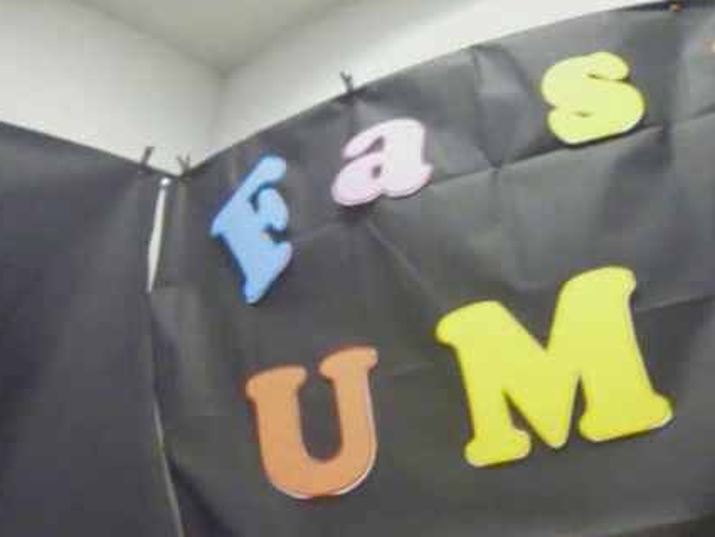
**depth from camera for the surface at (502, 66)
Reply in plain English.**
Looking through the camera, the surface at (502, 66) is about 107.2 cm away.

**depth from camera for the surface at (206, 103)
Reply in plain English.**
Looking through the camera, the surface at (206, 103) is about 219.0 cm away.

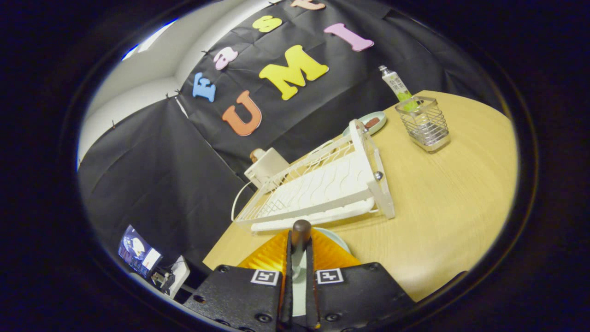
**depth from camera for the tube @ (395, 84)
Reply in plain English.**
Looking through the camera, the tube @ (395, 84) is about 32.3 cm away.

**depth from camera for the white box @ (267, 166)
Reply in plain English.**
Looking through the camera, the white box @ (267, 166) is about 66.7 cm away.

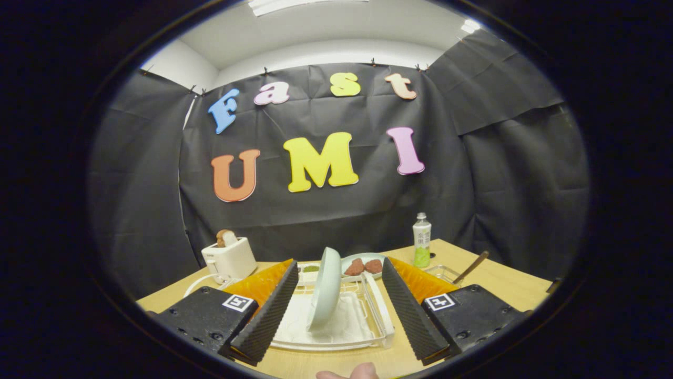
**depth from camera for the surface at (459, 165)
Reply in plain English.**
Looking through the camera, the surface at (459, 165) is about 82.8 cm away.

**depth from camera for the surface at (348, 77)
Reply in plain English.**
Looking through the camera, the surface at (348, 77) is about 81.0 cm away.

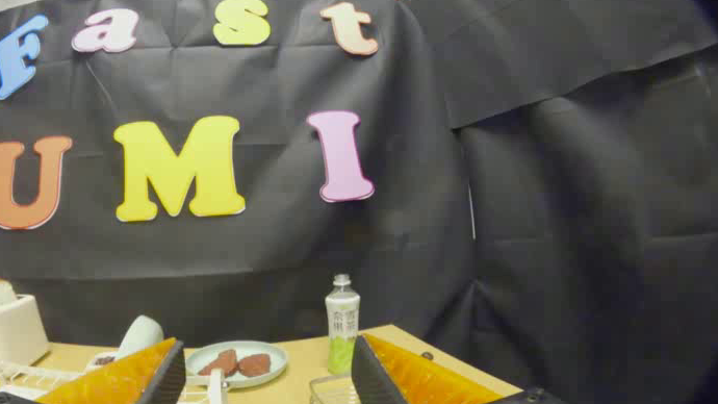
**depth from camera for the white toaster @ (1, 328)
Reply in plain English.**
Looking through the camera, the white toaster @ (1, 328) is about 28.6 cm away.

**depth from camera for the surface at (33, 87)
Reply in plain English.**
Looking through the camera, the surface at (33, 87) is about 57.1 cm away.

